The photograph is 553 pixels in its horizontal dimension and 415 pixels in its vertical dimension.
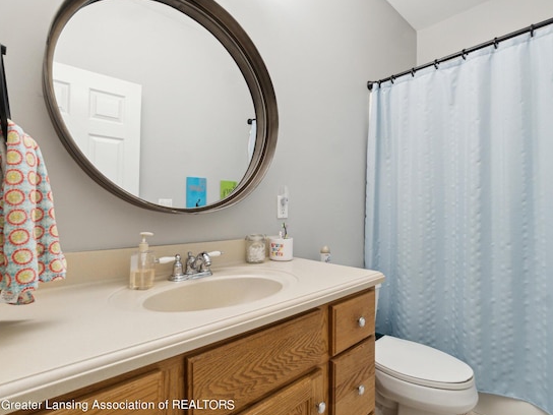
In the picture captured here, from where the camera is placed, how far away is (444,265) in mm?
1549

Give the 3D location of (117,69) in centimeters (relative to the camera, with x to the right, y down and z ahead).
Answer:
(-49, -43, 96)

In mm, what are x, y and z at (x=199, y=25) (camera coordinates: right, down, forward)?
(-286, -685, 1147)

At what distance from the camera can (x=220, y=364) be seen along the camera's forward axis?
610 millimetres

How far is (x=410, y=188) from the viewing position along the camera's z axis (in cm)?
167

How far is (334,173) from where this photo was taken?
1635mm

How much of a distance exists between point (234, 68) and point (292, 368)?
112 centimetres

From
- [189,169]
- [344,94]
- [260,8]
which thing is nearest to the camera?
[189,169]

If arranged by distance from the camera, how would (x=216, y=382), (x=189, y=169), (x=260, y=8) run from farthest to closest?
(x=260, y=8) > (x=189, y=169) > (x=216, y=382)

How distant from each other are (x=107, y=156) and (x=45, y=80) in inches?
9.1

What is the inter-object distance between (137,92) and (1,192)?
57cm

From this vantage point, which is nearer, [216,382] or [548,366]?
[216,382]

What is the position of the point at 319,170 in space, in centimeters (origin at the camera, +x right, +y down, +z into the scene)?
(23, -19, 154)

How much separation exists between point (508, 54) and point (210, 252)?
1.63 m

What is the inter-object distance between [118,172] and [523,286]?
1.72 metres

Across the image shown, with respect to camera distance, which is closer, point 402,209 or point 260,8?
point 260,8

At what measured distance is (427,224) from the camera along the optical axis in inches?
63.6

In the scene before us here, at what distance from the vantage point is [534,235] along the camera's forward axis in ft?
4.19

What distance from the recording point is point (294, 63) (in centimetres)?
144

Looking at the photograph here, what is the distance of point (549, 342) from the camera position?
123cm

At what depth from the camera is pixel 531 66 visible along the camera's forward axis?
1.30 meters

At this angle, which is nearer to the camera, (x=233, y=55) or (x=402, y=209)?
(x=233, y=55)

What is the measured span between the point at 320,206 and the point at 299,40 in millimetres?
833
